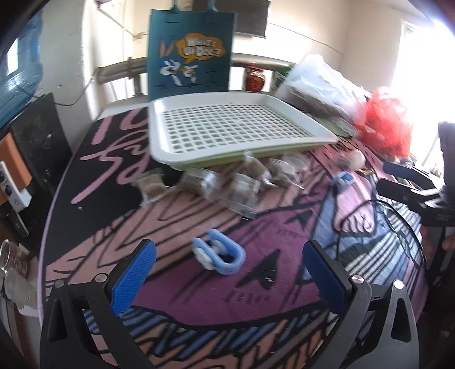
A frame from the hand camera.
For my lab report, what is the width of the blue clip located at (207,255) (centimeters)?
Roughly 4 cm.
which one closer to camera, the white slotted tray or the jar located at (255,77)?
The white slotted tray, I think.
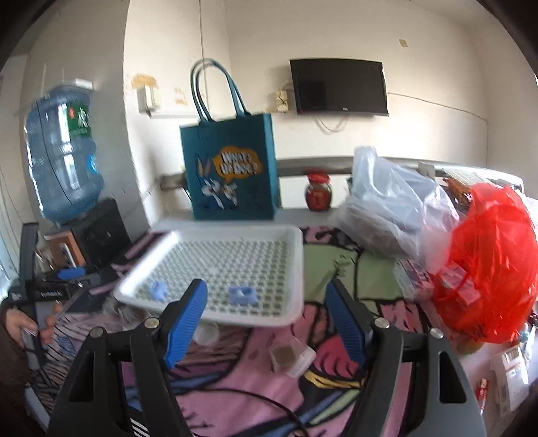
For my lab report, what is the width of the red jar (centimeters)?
Roughly 8 cm.
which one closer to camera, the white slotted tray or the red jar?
The white slotted tray, I think.
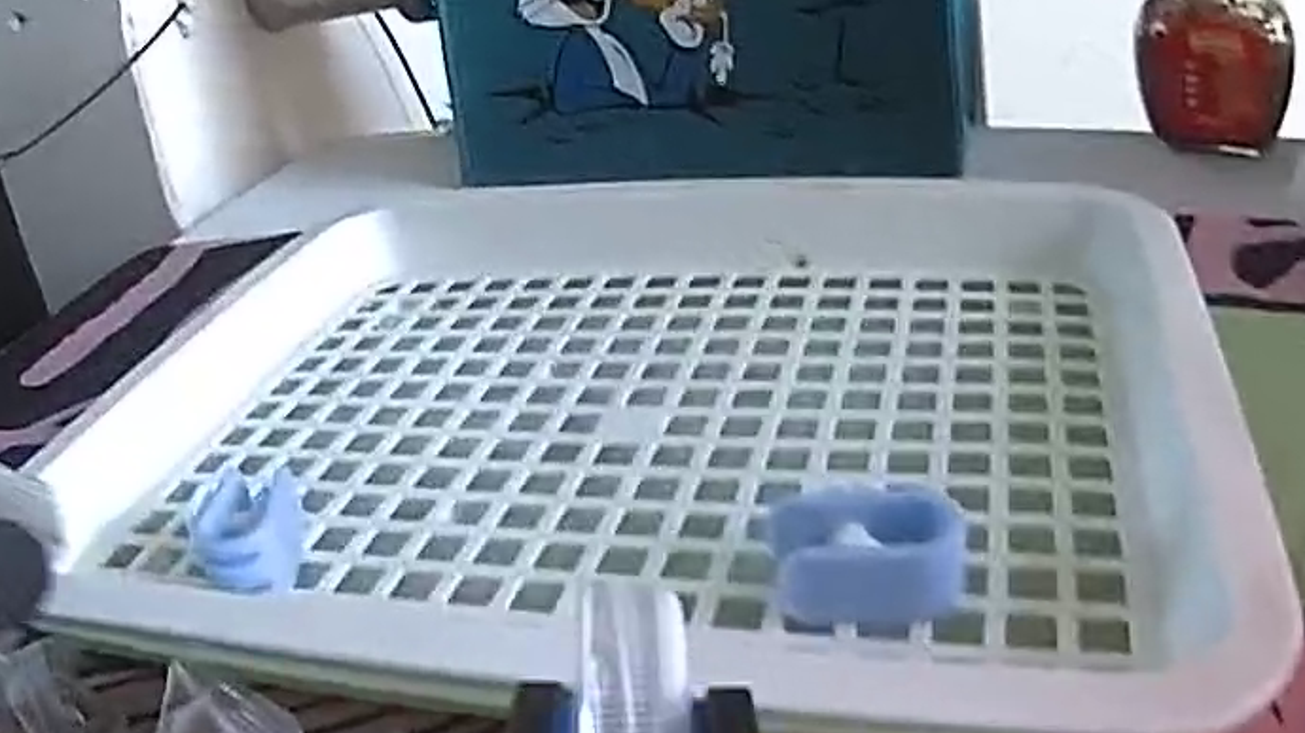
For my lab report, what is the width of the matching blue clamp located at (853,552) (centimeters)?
Roughly 4 cm.
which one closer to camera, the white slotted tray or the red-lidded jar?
The white slotted tray, I think.
